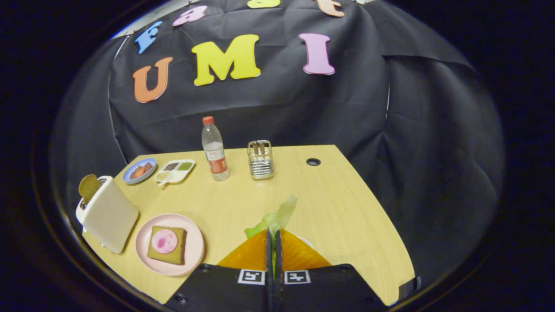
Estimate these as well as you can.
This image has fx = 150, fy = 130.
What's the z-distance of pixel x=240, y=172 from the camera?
Pixel x=240, y=172 sits about 20.8 inches away.
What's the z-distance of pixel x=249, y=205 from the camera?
Pixel x=249, y=205 sits about 15.2 inches away.
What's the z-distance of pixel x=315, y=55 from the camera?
Pixel x=315, y=55 sits about 23.3 inches away.
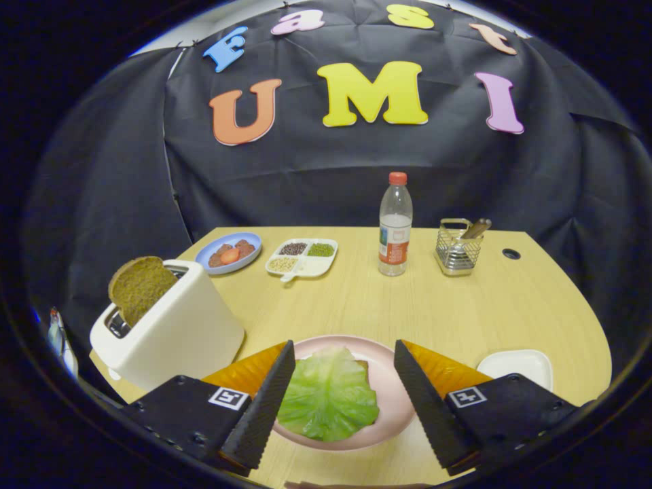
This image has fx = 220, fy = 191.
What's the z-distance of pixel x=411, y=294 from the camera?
Pixel x=411, y=294 sits about 15.2 inches away.
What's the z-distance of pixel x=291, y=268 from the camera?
Pixel x=291, y=268 sits about 19.1 inches away.
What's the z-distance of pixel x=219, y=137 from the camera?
Pixel x=219, y=137 sits about 27.6 inches away.
